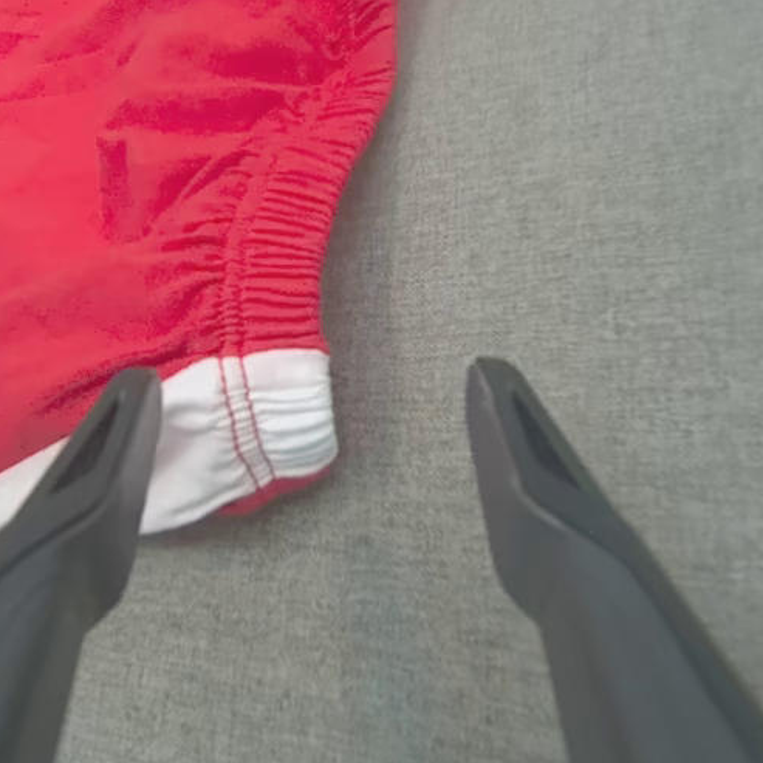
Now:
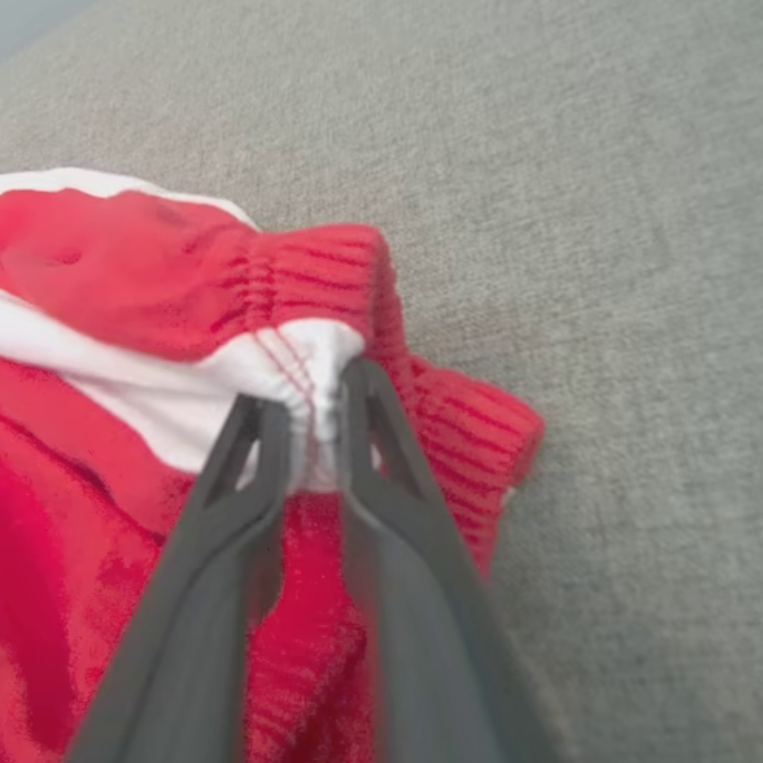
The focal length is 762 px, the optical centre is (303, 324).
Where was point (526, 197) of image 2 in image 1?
out of view
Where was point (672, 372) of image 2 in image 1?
out of view
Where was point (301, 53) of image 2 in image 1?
out of view
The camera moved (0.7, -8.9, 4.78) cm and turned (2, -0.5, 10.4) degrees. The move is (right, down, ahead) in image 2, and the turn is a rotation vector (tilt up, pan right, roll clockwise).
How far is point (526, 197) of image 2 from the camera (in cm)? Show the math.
Match in image 1: out of view, so can't triangulate
Depth by eye ≈ 14.5 cm
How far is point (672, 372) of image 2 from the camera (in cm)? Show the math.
Match in image 1: out of view, so can't triangulate
Depth by eye ≈ 11.6 cm
